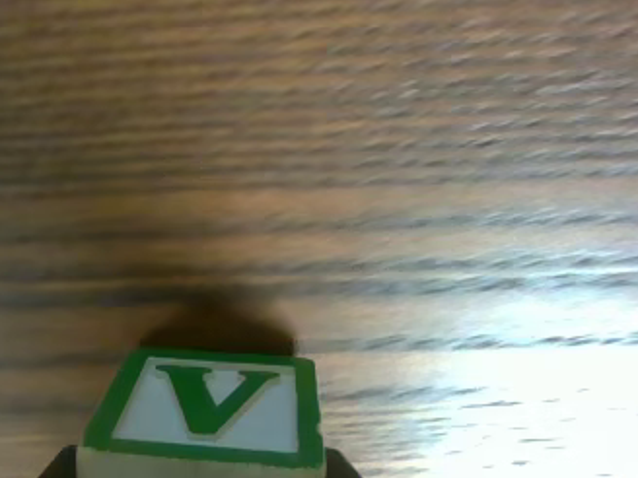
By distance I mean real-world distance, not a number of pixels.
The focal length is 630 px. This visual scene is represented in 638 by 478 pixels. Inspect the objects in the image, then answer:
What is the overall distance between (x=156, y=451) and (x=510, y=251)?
2.44 inches

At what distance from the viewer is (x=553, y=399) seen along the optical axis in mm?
114

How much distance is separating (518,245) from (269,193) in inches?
1.55

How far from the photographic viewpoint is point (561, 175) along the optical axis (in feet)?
0.337

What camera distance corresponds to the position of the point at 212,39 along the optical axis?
88 mm

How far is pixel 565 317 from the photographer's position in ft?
0.359

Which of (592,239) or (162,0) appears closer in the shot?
(162,0)

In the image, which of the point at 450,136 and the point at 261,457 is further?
the point at 450,136

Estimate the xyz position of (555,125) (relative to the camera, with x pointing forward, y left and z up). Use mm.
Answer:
(100, -33, 16)

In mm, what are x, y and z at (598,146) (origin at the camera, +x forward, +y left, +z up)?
(102, -40, 14)

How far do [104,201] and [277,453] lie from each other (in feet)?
0.145

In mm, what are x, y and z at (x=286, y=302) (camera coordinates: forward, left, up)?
(101, 5, -10)

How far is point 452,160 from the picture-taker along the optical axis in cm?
9.9

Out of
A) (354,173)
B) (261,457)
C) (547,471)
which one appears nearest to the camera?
(261,457)

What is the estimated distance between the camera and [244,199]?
0.311 feet

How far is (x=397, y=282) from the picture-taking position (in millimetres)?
103

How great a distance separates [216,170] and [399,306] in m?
0.036

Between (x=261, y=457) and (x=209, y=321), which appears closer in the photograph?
(x=261, y=457)

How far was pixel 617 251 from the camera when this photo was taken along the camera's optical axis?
107 millimetres

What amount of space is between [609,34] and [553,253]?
32mm

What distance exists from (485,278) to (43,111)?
72 millimetres

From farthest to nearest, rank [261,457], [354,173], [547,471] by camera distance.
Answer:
1. [547,471]
2. [354,173]
3. [261,457]

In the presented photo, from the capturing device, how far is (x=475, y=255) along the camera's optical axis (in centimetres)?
10.4
